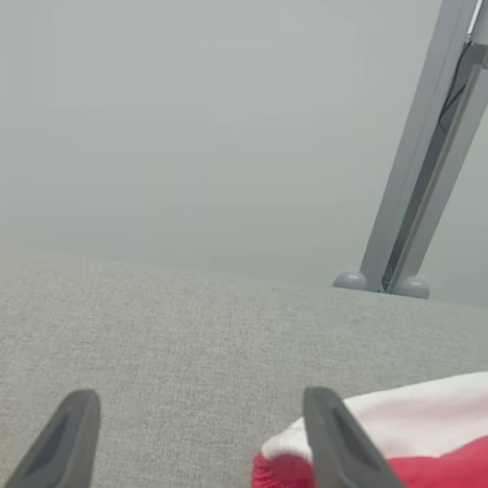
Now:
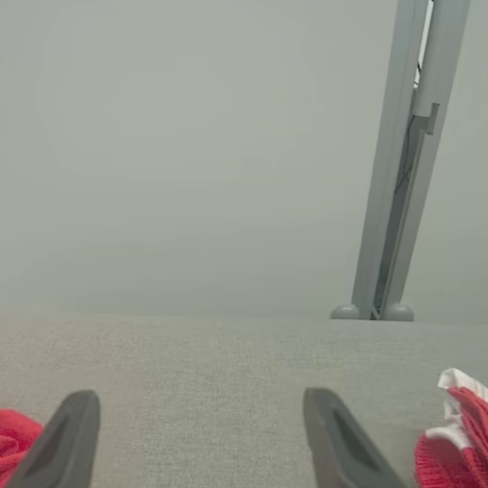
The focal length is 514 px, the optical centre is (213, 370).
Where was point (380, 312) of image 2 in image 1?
[388, 284]
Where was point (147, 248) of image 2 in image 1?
[121, 178]
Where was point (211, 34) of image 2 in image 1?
out of view
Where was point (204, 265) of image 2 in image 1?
[189, 207]
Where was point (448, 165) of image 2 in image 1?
out of view
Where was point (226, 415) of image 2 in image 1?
[207, 423]
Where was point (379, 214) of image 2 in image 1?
[407, 166]
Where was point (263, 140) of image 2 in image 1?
[279, 52]
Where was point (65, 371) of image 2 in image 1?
out of view
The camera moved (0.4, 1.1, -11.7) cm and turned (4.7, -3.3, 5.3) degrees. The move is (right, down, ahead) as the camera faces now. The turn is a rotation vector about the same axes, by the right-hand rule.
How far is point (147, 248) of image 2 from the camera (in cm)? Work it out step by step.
Match in image 1: (121, 178)
Lens distortion: small
Corrected for the turn = (121, 178) rotated by (-4.7, 3.3, -5.3) degrees = (138, 234)
Disparity in y = 234 - 248 = -14 px
Pixels from centre = 234 - 370 = -136 px
Depth = (focal length · move down - pixels from centre · move ahead) / disparity = (514 · 1.1 - (-136) · (-11.7)) / (-14) = (565.4 - 1591.2) / (-14) = -1025.8 / (-14) = 73.3 cm
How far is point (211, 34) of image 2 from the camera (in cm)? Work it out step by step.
Match in image 1: out of view, so can't triangulate
Depth by eye ≈ 56.3 cm
